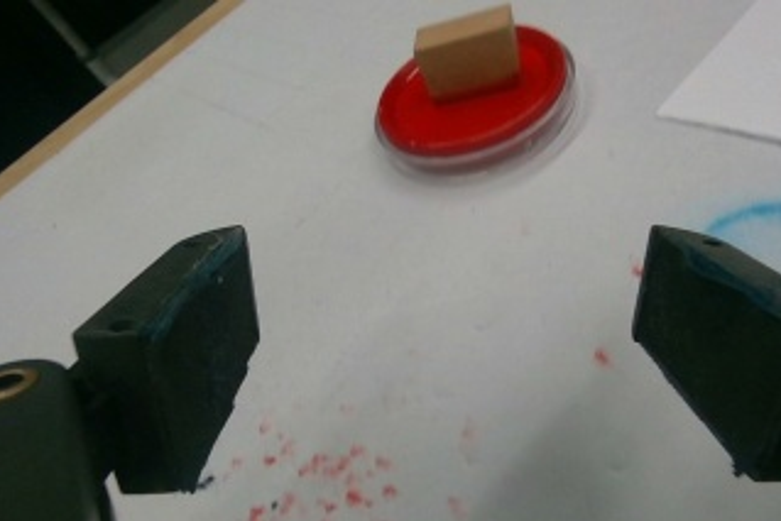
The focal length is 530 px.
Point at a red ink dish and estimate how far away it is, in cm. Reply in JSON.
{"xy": [459, 135], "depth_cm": 19.2}
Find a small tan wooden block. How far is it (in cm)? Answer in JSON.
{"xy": [466, 52], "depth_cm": 18.9}
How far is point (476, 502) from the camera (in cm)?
13.3
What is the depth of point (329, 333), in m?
0.180
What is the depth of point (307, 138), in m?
0.254
